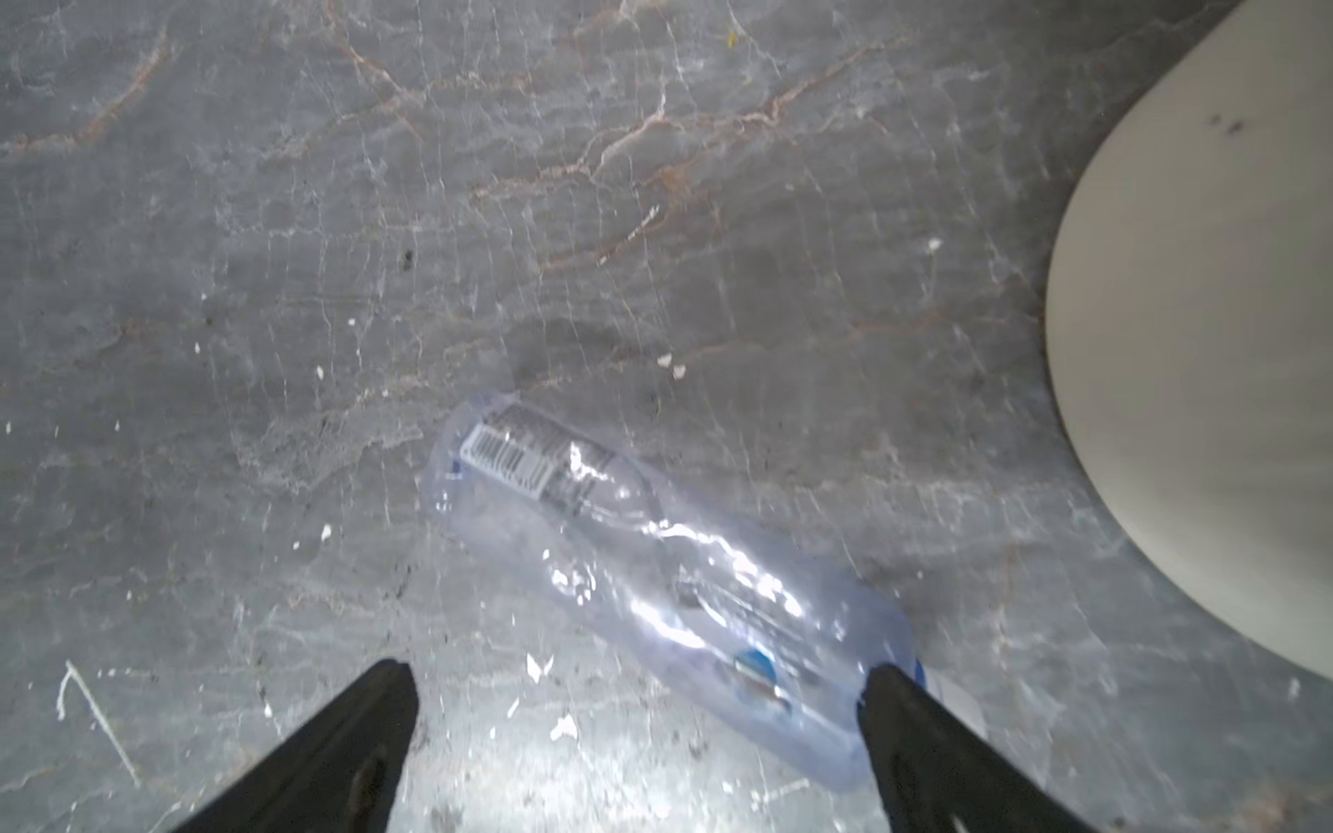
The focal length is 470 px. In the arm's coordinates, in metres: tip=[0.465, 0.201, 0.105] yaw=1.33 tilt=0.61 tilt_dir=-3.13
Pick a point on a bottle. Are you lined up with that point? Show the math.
Bottle: pixel (752, 626)
Spot straight below the gripper: (656, 623)
Gap right in the picture ~ 0.027 m
Gap up in the picture ~ 0.000 m
Picture right, in the arm's axes = (cos(yaw), sin(yaw)) = (cos(1.33), sin(1.33)) = (0.238, 0.971)
Picture up, in the arm's axes = (-sin(yaw), cos(yaw)) = (-0.971, 0.238)
Move = gap right * picture right + gap up * picture up = 0.027 * (0.238, 0.971) + 0.000 * (-0.971, 0.238) = (0.006, 0.026) m
Target = tip + move = (0.465, 0.201) + (0.006, 0.026) = (0.471, 0.227) m
Distance to move = sqrt(0.006**2 + 0.026**2) = 0.027 m
Lined up (within 0.02 m)? 0.027 >= 0.02, so no
